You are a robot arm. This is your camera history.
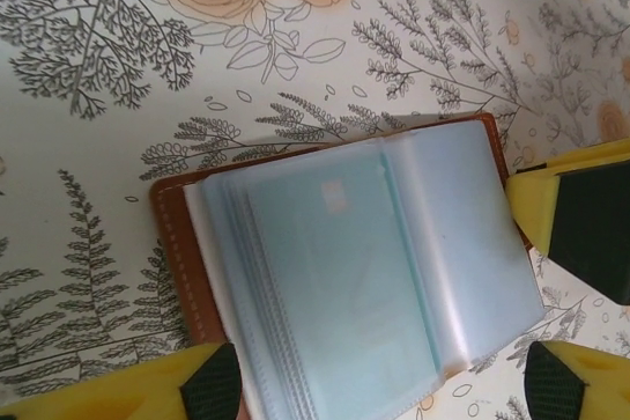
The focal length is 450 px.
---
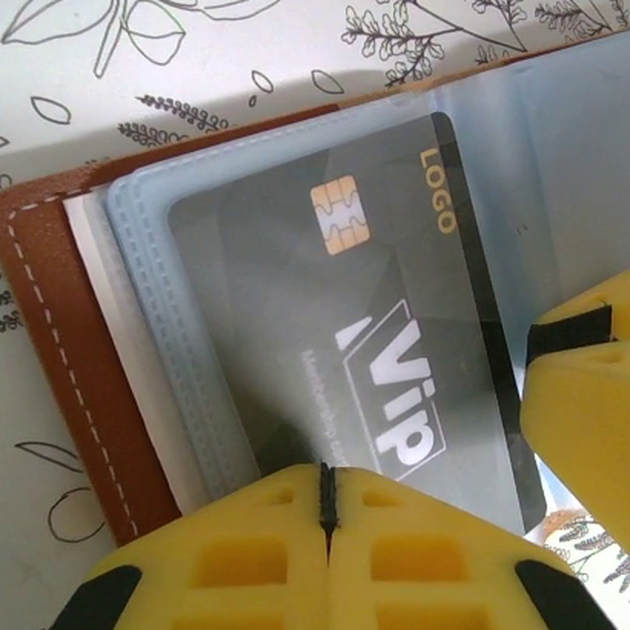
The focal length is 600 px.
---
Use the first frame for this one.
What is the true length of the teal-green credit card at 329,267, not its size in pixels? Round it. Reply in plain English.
Around 9 centimeters long.
